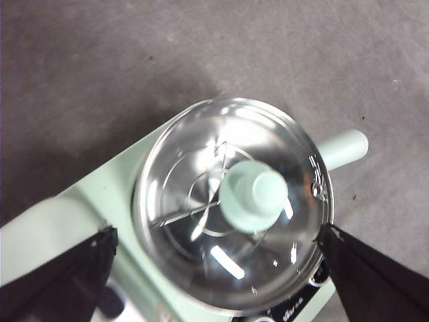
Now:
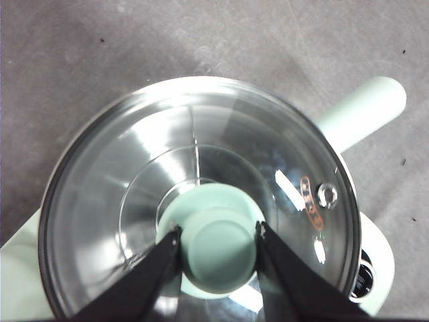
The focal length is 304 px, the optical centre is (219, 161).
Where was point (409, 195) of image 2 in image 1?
[355, 222]
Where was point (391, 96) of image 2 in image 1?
[358, 139]
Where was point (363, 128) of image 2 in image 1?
[338, 156]
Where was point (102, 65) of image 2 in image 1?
[148, 76]
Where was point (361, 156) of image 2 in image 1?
hidden
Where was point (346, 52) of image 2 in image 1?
[324, 109]
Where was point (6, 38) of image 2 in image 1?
[75, 36]
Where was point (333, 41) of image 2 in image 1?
[316, 99]
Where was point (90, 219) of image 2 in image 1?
[162, 174]
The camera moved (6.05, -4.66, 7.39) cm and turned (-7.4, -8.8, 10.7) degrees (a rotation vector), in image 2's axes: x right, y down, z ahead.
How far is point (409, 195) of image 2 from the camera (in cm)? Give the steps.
In image 1: (355, 222)
Lens distortion: small
With the camera's turn undone = (355, 222) rotated by (7.4, 8.8, -10.7) degrees = (419, 153)
Parallax in y = 153 - 195 = -42 px
Pixels from centre = 153 - 161 = -8 px
Depth = (focal length * move down - pixels from centre * move ahead) / parallax = (304 * (-4.66) - (-8) * 7.39) / (-42) = (-1416.64 - (-59.12)) / (-42) = -1357.52 / (-42) = 32.3 cm
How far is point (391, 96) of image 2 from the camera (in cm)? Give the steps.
In image 1: (358, 139)
Lens distortion: small
With the camera's turn undone = (358, 139) rotated by (7.4, 8.8, -10.7) degrees = (412, 62)
Parallax in y = 62 - 96 = -34 px
Pixels from centre = 62 - 161 = -99 px
Depth = (focal length * move down - pixels from centre * move ahead) / parallax = (304 * (-4.66) - (-99) * 7.39) / (-34) = (-1416.64 - (-731.61)) / (-34) = -685.03 / (-34) = 20.1 cm
